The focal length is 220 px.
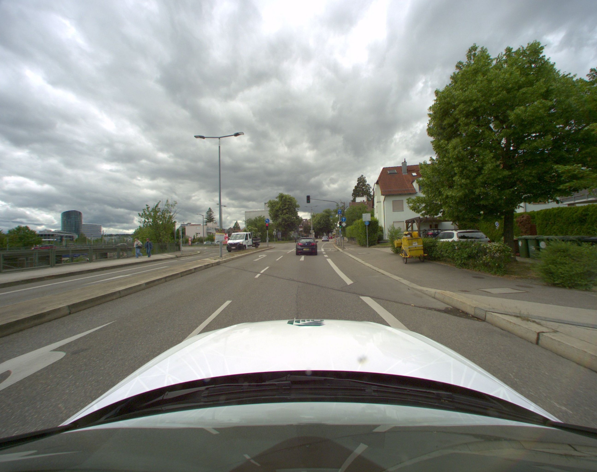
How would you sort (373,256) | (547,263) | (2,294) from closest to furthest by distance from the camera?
(547,263) → (2,294) → (373,256)

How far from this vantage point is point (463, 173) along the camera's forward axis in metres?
7.24

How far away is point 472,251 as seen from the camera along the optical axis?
309 inches

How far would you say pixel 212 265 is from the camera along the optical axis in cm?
1171

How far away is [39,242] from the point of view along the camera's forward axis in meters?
66.3

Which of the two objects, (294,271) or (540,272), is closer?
(540,272)

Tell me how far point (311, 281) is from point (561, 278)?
20.4 ft

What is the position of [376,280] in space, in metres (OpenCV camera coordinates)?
(2.57, 1.56, 7.76)

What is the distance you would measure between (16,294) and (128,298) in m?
4.98

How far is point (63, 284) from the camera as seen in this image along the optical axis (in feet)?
28.4

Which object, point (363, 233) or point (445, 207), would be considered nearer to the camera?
point (445, 207)

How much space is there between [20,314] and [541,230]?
81.1 feet

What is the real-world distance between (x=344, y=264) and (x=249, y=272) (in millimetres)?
5068

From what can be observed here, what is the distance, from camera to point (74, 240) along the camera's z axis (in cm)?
6509

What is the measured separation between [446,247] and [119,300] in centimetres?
1115

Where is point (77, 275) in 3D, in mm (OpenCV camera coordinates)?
(-11382, 2040, 11283)

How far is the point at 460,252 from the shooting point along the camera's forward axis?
8.49 metres

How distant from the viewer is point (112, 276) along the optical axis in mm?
10212

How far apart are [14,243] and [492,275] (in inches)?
3970

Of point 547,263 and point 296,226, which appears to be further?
point 296,226

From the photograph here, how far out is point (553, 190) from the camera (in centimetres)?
668

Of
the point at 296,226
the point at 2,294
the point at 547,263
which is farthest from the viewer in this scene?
the point at 296,226

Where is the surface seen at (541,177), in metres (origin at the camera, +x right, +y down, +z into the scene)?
(7.18, -1.68, 6.71)
